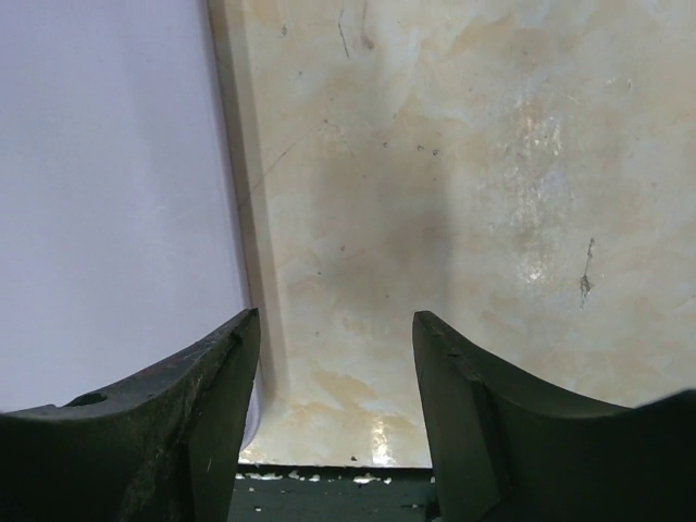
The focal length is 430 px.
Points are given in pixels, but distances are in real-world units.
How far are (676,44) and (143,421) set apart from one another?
17.7 cm

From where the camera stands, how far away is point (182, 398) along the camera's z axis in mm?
78

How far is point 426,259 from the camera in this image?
0.165 meters

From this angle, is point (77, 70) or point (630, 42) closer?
point (630, 42)

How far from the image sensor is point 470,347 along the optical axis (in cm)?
10.7

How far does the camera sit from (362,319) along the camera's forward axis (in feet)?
0.579

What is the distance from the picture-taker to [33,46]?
0.165 m

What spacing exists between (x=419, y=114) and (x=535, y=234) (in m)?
0.061

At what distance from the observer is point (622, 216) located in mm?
149

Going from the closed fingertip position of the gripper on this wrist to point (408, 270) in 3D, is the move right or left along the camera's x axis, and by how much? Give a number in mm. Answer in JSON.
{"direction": "right", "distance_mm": 27}

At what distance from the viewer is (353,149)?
15.8 centimetres

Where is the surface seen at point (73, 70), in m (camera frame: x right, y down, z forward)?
(-0.107, -0.076, 0.165)

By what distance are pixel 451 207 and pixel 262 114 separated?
0.079 meters

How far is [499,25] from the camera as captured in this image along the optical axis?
5.46 inches

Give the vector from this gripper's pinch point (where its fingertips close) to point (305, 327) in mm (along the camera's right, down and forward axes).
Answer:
(-15, 7, 33)

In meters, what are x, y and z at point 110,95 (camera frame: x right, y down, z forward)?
(-0.093, -0.066, 0.165)

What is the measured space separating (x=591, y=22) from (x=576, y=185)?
5.2 cm

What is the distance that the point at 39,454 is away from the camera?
0.045 metres

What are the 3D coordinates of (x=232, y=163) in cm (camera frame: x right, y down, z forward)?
(-4.5, -4.0, 16.7)

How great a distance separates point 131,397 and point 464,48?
0.463 ft

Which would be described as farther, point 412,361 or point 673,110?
point 412,361

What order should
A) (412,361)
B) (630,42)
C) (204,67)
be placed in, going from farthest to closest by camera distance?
1. (412,361)
2. (204,67)
3. (630,42)

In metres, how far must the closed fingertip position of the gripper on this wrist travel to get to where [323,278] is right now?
0.030

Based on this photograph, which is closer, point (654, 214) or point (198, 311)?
point (654, 214)

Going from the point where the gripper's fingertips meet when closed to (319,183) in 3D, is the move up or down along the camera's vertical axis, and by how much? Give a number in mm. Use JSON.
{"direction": "up", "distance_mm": 51}

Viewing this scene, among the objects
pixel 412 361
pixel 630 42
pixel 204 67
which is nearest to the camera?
pixel 630 42

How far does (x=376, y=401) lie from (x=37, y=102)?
0.616 ft
